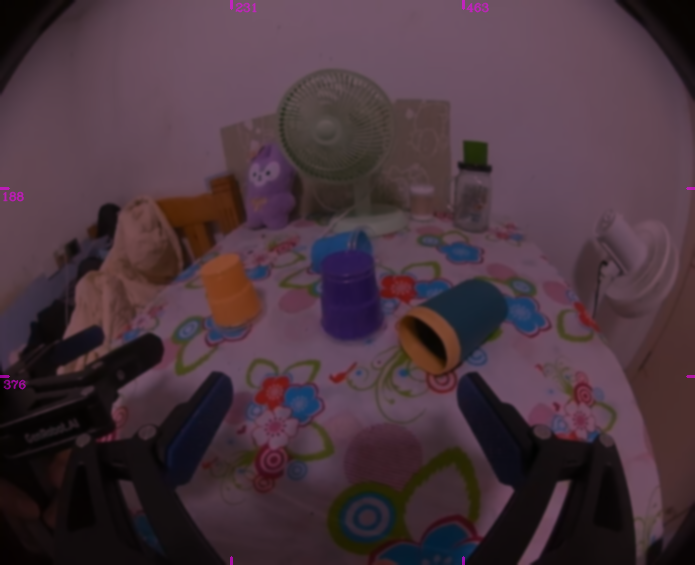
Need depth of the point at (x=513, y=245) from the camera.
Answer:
17.1 inches
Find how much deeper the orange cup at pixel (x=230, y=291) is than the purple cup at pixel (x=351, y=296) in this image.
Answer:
1.5 inches
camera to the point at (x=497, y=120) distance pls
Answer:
17.8 inches
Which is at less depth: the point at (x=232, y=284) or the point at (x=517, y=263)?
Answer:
the point at (x=232, y=284)
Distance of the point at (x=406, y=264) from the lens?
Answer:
16.0 inches
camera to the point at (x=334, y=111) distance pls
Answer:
14.1 inches
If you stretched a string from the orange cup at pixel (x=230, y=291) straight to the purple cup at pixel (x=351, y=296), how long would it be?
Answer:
5.6 inches
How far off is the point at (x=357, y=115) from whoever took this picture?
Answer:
14.1 inches
